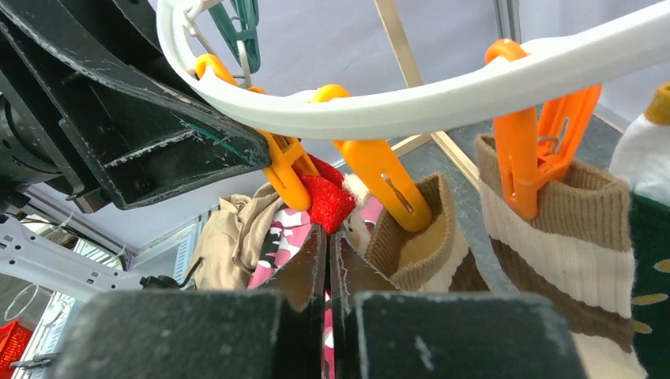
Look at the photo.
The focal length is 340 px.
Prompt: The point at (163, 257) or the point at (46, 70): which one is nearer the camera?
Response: point at (46, 70)

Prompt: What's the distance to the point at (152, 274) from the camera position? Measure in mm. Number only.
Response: 789

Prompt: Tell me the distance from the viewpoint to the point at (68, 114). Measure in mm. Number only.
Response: 144

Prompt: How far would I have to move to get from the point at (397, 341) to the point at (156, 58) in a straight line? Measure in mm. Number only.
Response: 186

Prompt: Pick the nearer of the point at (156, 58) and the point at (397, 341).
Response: point at (397, 341)

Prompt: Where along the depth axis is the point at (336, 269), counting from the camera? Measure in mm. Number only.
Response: 93

